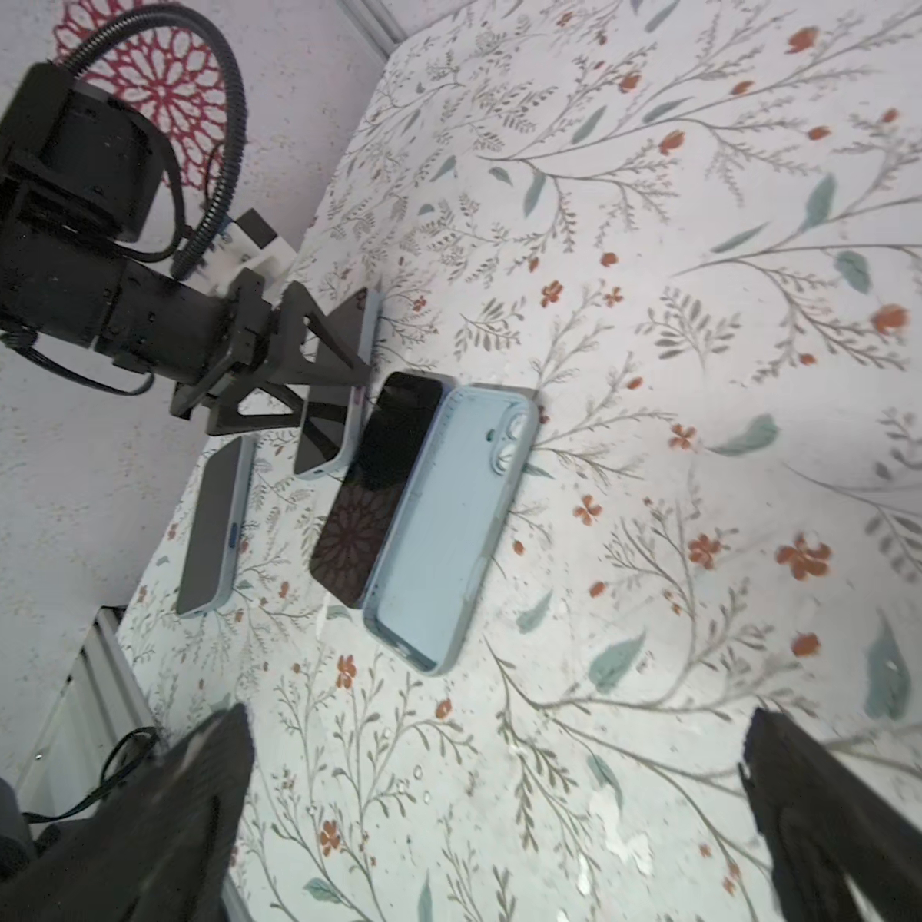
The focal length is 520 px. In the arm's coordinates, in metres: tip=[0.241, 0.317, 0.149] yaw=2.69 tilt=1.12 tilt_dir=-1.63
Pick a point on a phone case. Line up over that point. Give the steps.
Phone case: at (478, 446)
Spot straight below the gripper: (722, 749)
Offset right in the picture ≈ -0.109 m
Offset up in the picture ≈ 0.152 m
Picture right, in the arm's axes = (cos(yaw), sin(yaw)) = (cos(2.69), sin(2.69)) = (-0.900, 0.436)
Picture up, in the arm's axes = (-sin(yaw), cos(yaw)) = (-0.436, -0.900)
Move = offset right × picture right + offset up × picture up = -0.109 × (-0.900, 0.436) + 0.152 × (-0.436, -0.900) = (0.032, -0.184) m
New position = tip + move = (0.241, 0.317) + (0.032, -0.184) = (0.273, 0.133) m
Distance to move = √(0.032² + (-0.184)²) = 0.187 m
Lined up before moving (within 0.02 m)? 0.187 ≥ 0.02, so no
